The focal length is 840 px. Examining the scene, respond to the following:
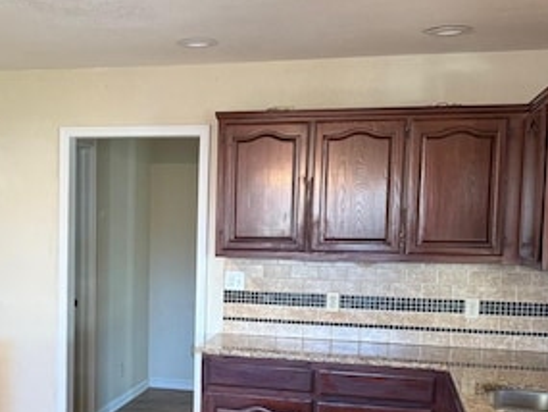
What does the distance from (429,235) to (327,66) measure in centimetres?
112

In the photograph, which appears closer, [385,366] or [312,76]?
[385,366]

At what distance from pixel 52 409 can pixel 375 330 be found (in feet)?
6.68

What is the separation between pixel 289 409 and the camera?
411cm

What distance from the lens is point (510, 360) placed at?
4.21 metres

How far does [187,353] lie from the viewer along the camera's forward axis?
7746 millimetres

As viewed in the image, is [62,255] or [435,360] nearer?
[435,360]

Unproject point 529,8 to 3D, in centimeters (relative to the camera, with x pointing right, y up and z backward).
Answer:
(103, 79, -377)

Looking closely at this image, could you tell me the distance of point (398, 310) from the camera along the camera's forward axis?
466 cm

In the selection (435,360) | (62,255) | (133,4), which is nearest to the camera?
(133,4)

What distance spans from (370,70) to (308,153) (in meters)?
0.67

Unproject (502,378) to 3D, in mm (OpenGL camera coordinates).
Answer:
(974, -749, -3752)

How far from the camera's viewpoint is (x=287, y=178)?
442cm

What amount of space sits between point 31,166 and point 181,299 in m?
3.00

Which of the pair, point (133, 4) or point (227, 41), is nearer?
point (133, 4)

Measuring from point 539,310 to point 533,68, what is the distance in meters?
1.24

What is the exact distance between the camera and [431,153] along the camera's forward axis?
14.3 feet

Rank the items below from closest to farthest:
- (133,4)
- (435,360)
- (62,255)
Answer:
(133,4)
(435,360)
(62,255)

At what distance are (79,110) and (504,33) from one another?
2349 mm

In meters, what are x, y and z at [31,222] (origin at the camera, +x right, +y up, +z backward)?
(-1.49, -0.09, -5.04)

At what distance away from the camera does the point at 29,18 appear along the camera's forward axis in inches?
146

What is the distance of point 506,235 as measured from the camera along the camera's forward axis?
428 cm

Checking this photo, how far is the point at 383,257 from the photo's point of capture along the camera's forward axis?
4360mm
